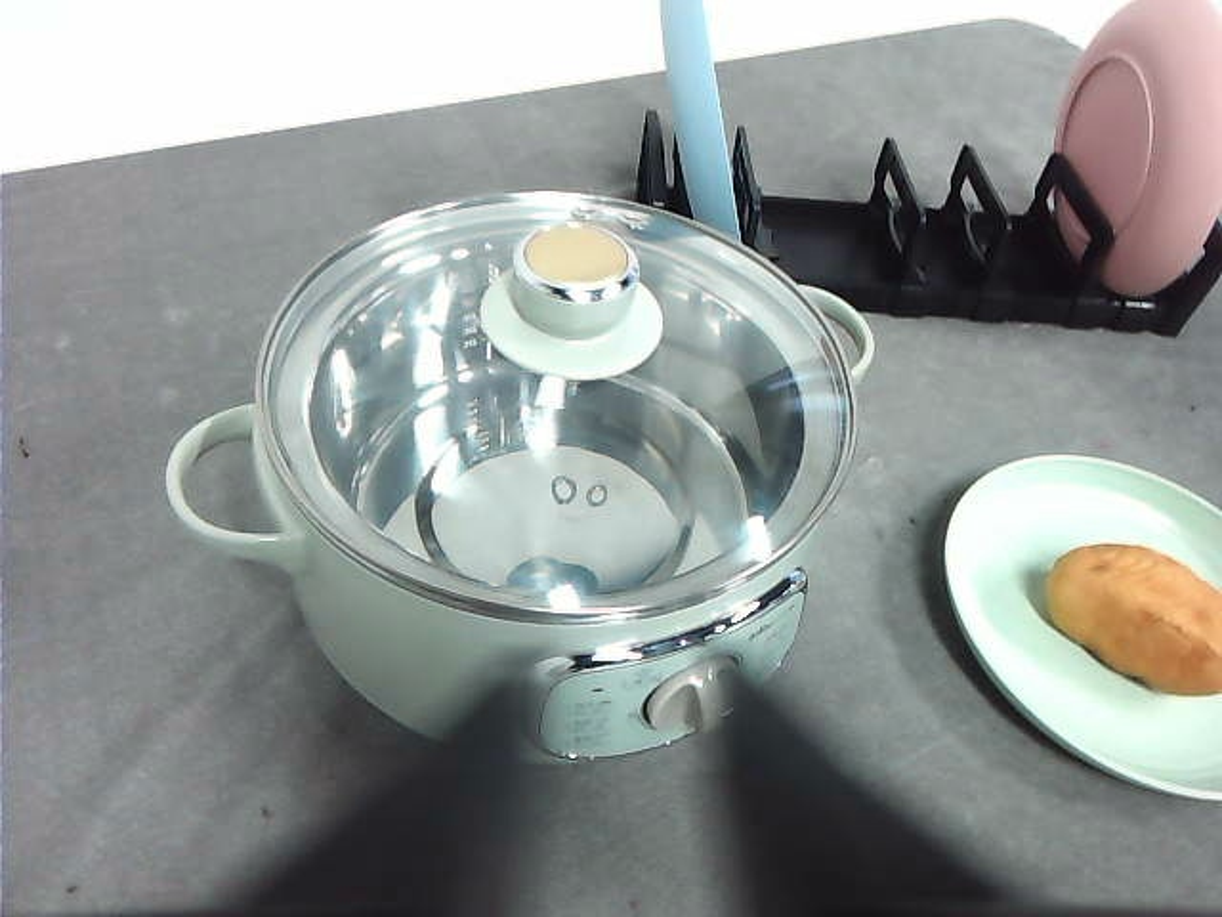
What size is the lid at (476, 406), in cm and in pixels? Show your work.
Real span ≈ 23.6 cm
Opposite edges: (260, 406), (852, 406)
Apparent span = 852 - 260 = 592 px
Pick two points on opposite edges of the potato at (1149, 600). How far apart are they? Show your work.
Real span ≈ 6.1 cm
Opposite edges: (1117, 669), (1169, 558)
Apparent span = sqrt((1169 - 1117)^2 + (669 - 558)^2) = 123 px
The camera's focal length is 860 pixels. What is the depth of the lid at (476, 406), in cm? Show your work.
Depth = focal length * real span / apparent span = 860 * 23.6 / 592 = 34.3 cm
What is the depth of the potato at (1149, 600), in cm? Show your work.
Depth = focal length * real span / apparent span = 860 * 6.1 / 123 = 42.7 cm
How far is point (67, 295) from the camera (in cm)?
56.0
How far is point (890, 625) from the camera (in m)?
0.461
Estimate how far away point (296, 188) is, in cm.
66.2
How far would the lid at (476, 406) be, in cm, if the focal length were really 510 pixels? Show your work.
Depth = focal length * real span / apparent span = 510 * 23.6 / 592 = 20.3 cm
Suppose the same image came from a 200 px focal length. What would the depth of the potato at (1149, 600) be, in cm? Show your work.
Depth = focal length * real span / apparent span = 200 * 6.1 / 123 = 9.9 cm
